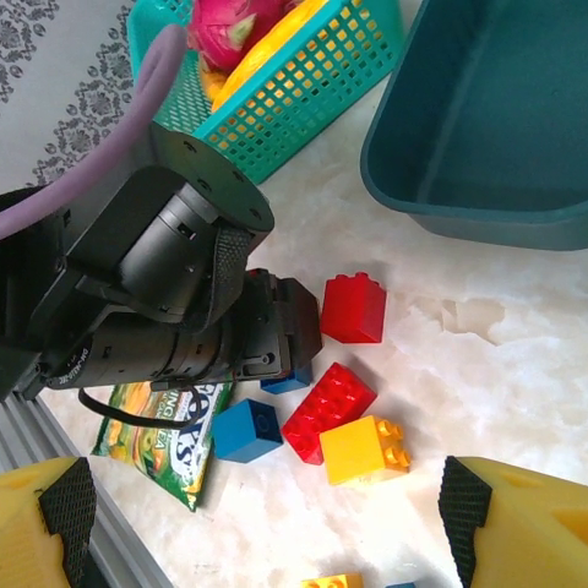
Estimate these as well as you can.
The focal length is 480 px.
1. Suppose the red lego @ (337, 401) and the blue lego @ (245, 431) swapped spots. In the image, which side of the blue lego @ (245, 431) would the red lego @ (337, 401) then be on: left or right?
left
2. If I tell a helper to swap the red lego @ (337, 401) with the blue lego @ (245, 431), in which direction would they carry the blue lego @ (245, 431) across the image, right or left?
right
